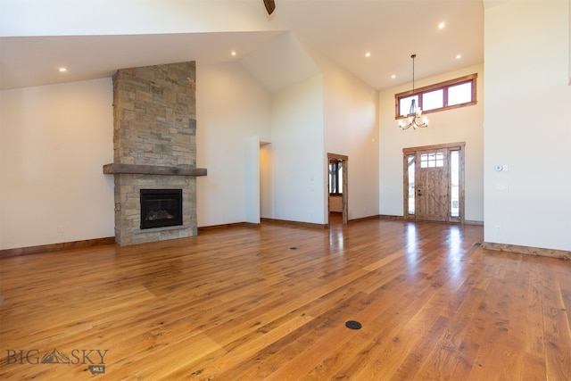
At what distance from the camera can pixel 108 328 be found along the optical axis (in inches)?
82.0

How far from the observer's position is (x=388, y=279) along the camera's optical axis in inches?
124

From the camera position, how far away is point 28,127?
453 centimetres

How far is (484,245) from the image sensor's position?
4.75m

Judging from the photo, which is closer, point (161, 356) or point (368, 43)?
point (161, 356)

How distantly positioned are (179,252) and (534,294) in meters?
4.94

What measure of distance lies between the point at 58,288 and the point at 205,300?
1.83m

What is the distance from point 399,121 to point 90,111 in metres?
8.91

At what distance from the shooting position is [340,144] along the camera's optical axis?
7828mm

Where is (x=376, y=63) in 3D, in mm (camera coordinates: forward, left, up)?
(7594, -2698, 3738)

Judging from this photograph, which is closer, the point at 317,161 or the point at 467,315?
the point at 467,315

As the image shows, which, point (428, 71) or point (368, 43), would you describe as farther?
point (428, 71)

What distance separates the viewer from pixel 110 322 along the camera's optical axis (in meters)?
2.18

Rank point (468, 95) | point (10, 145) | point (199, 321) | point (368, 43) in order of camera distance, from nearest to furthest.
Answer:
1. point (199, 321)
2. point (10, 145)
3. point (368, 43)
4. point (468, 95)

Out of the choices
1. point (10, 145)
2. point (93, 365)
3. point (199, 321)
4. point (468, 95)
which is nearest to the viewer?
point (93, 365)

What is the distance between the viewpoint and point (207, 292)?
2801mm

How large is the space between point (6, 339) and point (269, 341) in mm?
1973

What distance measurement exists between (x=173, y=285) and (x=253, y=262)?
1.22m

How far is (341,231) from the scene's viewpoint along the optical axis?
6.73 m

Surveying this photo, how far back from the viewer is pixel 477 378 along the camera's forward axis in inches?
59.4

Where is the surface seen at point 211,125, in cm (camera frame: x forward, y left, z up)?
(718, 205, 182)

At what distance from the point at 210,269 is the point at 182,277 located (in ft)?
1.28

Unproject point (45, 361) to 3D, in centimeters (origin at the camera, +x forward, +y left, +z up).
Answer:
(168, 157, -112)
